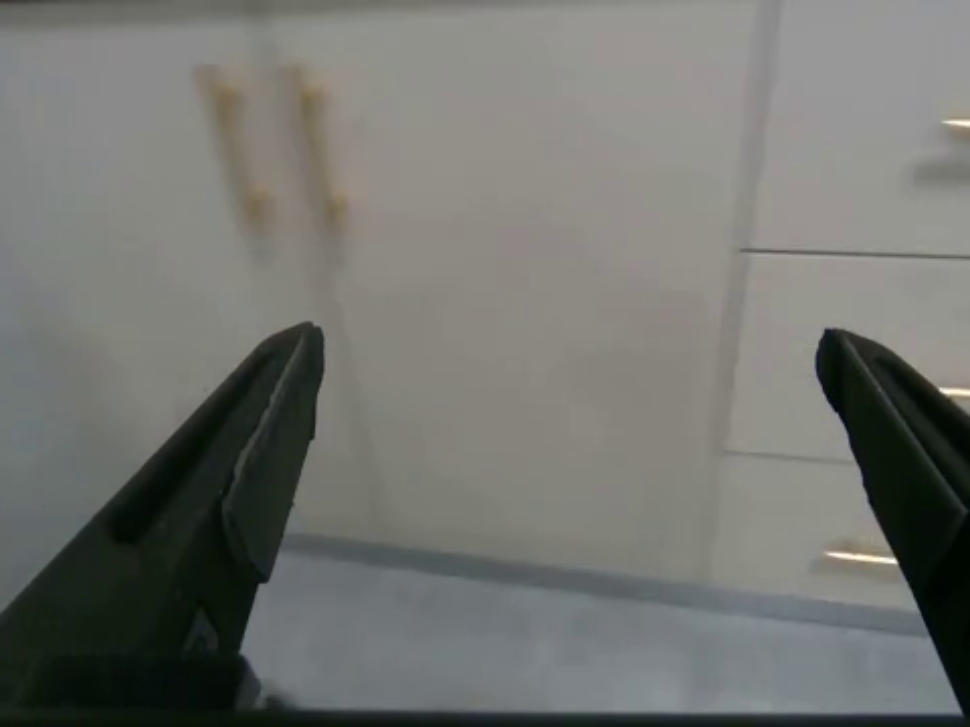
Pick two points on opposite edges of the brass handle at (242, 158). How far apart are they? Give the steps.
Physical span ≈ 13.7 cm
Endpoints: (213, 65), (264, 224)
Span in the image = √((264 - 213)² + (224 - 65)²) = 167 px
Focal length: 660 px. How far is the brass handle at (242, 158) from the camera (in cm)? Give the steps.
Depth = focal length × physical span / span in the image = 660 × 13.7 / 167 = 54.1 cm
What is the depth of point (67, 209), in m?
0.651
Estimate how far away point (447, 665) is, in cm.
80.2
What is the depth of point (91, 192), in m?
0.633
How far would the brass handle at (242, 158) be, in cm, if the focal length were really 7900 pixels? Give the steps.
Depth = focal length × physical span / span in the image = 7900 × 13.7 / 167 = 648.1 cm
